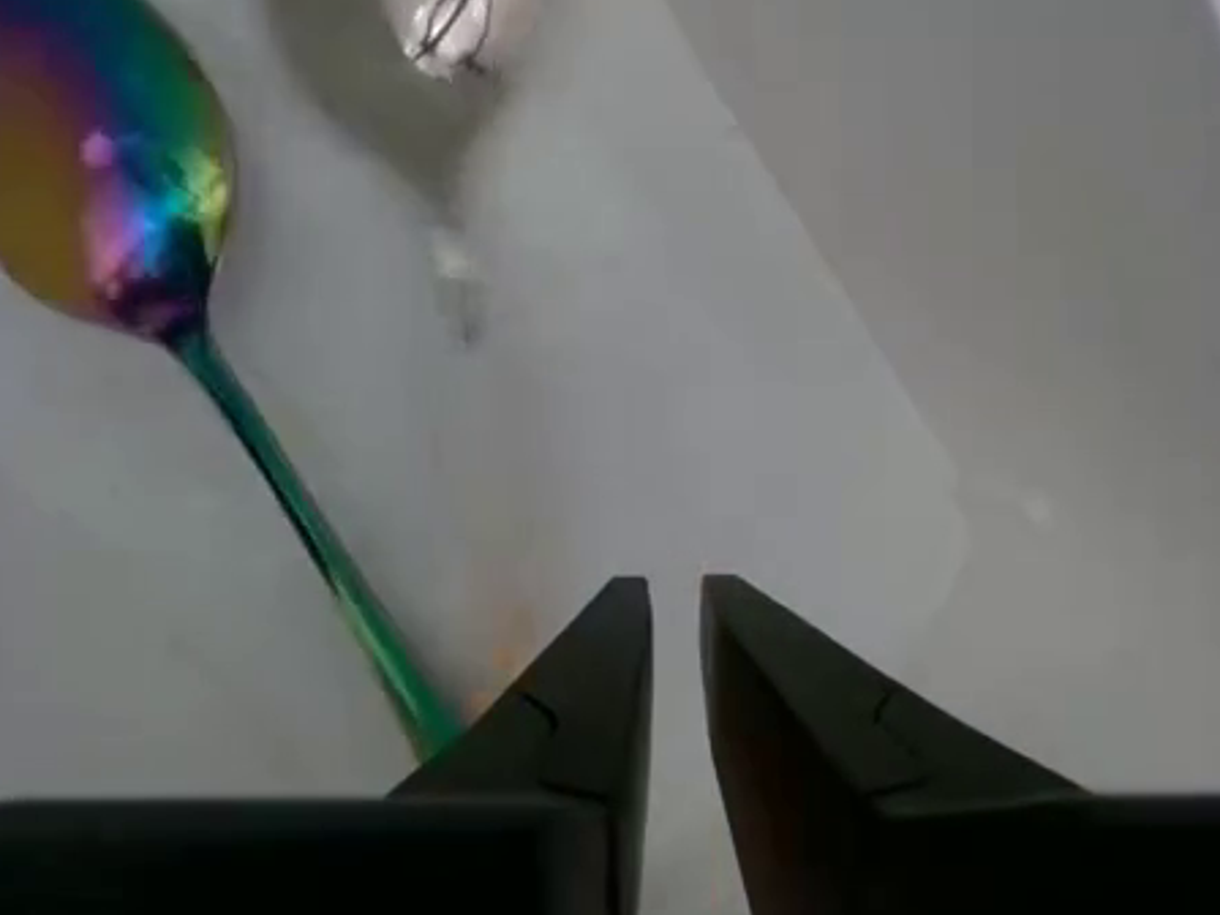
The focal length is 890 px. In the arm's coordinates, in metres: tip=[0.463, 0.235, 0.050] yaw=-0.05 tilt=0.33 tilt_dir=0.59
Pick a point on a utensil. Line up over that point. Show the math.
Utensil: pixel (85, 123)
Spot straight below the gripper: (585, 530)
Gap right in the picture ≈ -0.067 m
Gap up in the picture ≈ 0.059 m
Picture right, in the arm's axes = (cos(yaw), sin(yaw)) = (cos(-0.05), sin(-0.05)) = (0.999, -0.050)
Picture up, in the arm's axes = (-sin(yaw), cos(yaw)) = (0.050, 0.999)
Move = gap right * picture right + gap up * picture up = -0.067 * (0.999, -0.050) + 0.059 * (0.050, 0.999) = (-0.064, 0.062) m
Target = tip + move = (0.463, 0.235) + (-0.064, 0.062) = (0.399, 0.297) m
Length of the move = sqrt((-0.064)^2 + 0.062^2) = 0.089 m
Lined up before moving (within 0.02 m)? 0.089 >= 0.02, so no
